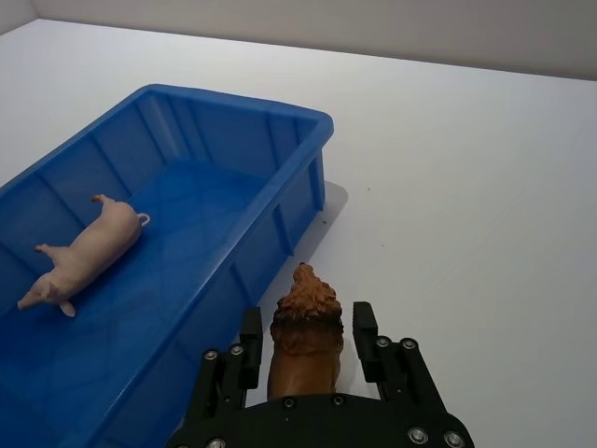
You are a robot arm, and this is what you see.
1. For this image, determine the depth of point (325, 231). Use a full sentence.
The distance between the lens and point (325, 231) is 10.8 in.
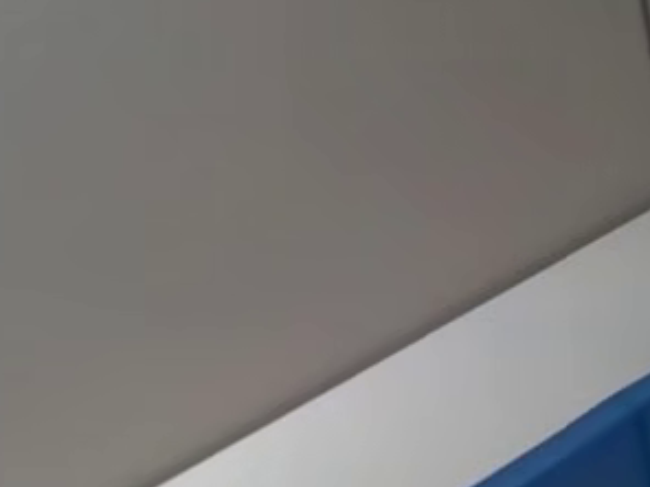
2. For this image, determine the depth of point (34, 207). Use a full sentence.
The distance between the lens and point (34, 207) is 18.2 in.
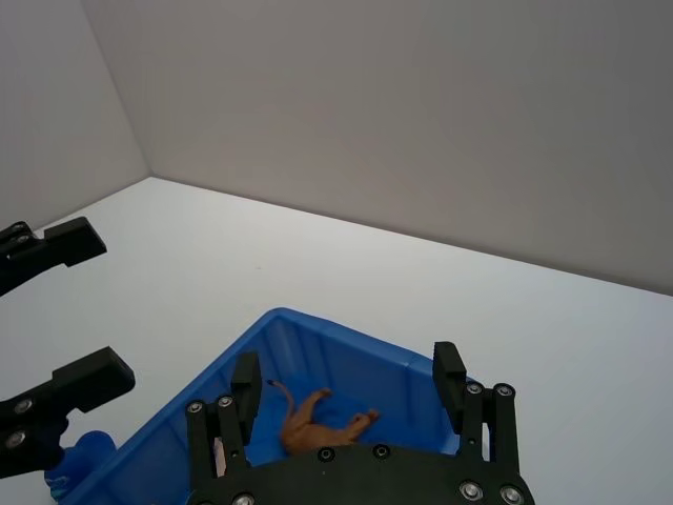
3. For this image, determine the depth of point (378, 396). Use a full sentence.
The distance between the lens and point (378, 396) is 12.0 in.
